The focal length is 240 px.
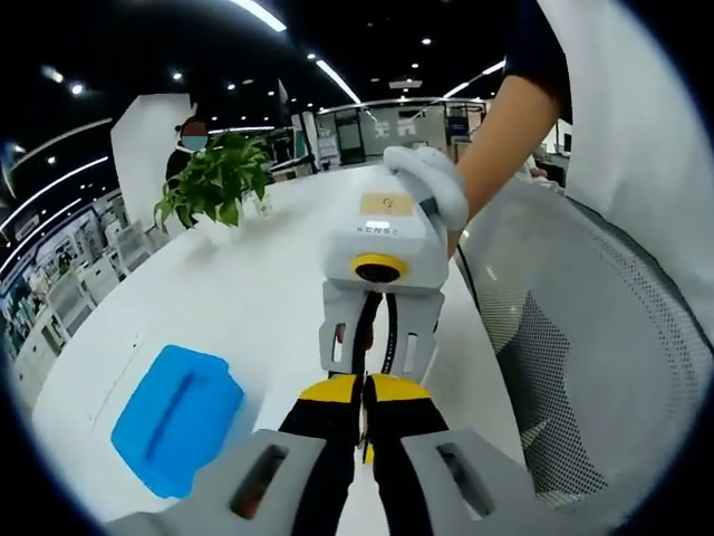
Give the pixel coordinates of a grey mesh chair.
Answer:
(580, 336)

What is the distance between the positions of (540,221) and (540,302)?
0.102 metres

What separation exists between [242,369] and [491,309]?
0.351 meters

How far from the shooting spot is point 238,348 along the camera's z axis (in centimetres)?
27.2

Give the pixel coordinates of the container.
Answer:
[174, 414]

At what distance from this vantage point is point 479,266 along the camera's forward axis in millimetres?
347

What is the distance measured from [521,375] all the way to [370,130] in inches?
233.03

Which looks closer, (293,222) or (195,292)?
(195,292)

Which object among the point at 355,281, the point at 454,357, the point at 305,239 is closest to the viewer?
the point at 355,281

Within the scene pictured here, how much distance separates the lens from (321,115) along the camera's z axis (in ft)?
15.593

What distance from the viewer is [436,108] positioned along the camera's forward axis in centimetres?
473.2

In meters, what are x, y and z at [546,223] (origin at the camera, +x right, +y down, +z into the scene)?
(0.230, -0.056, 0.223)

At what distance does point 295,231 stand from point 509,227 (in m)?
0.519

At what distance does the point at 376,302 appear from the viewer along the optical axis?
16.5 centimetres

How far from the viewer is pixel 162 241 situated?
2076mm

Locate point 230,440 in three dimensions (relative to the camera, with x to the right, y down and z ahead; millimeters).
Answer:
(-130, 170, 159)

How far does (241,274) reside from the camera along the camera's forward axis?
17.89 inches

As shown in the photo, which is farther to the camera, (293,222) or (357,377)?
(293,222)

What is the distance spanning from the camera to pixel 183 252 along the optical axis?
68.0 cm
